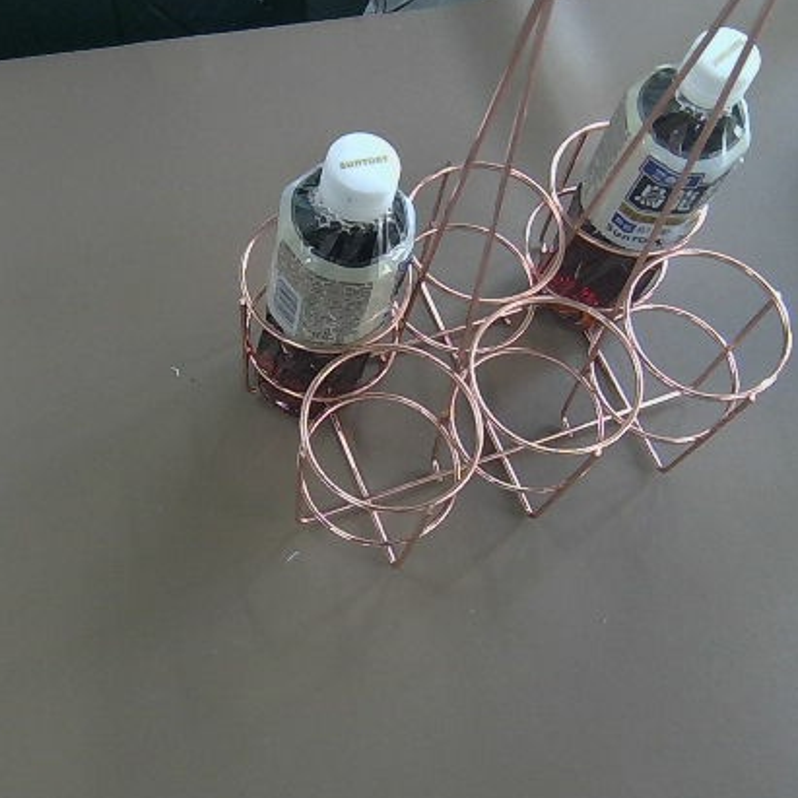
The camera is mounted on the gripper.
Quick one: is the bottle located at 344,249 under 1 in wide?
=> No
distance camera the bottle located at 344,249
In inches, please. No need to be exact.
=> Approximately 15 in
